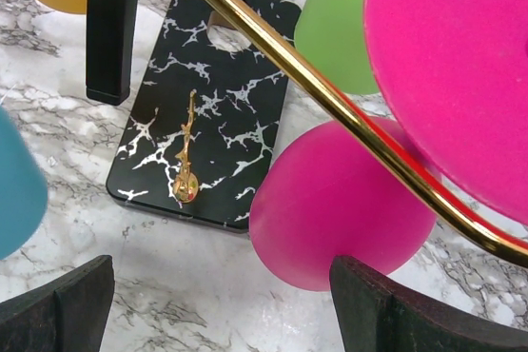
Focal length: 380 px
**Question:** How far forward of the tool tip is the gold hook at 185,185, along the tool axis?
**Answer:** Approx. 15.2 cm.

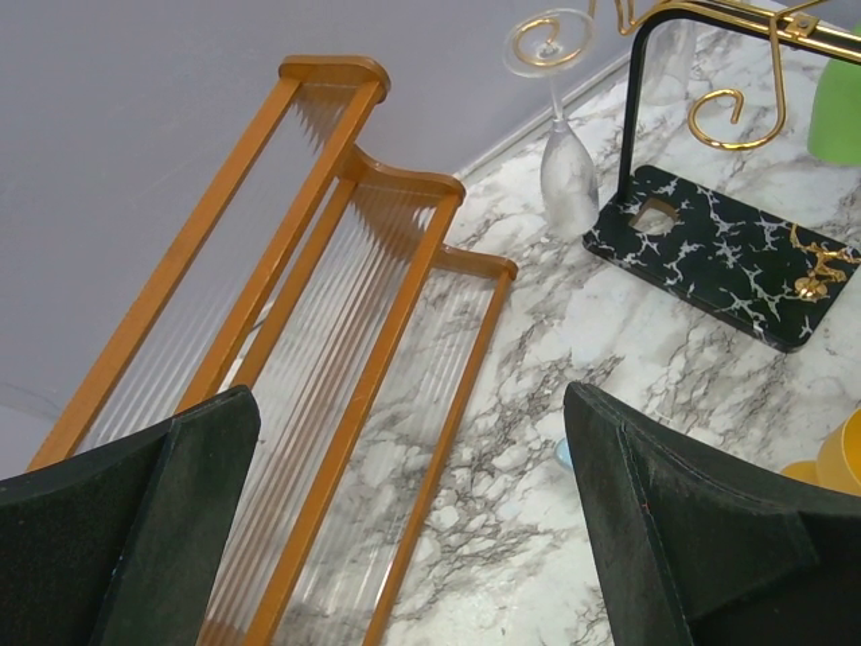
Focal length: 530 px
**Question:** How far forward of the tool tip is the gold hook at 775,57, along the tool axis?
**Answer:** Approx. 31.7 cm.

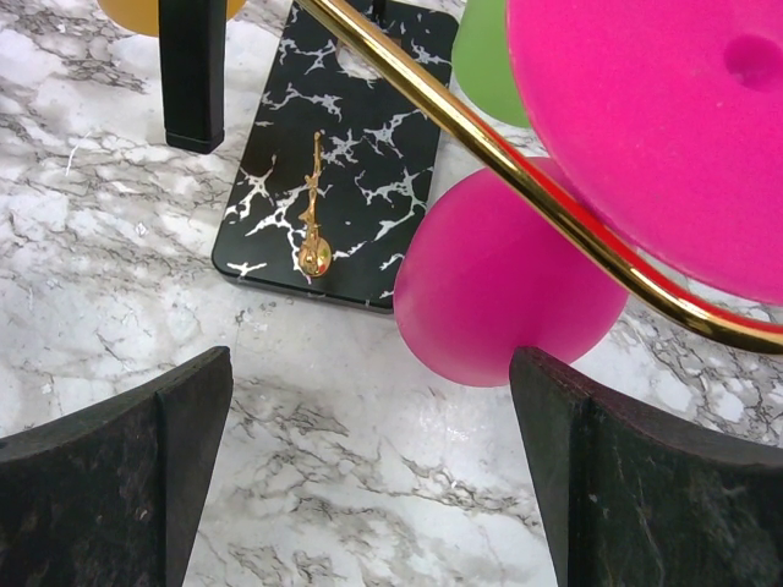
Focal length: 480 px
**Question:** How far forward of the tool tip is the gold hook at 313,251, along the tool axis?
**Answer:** Approx. 15.2 cm.

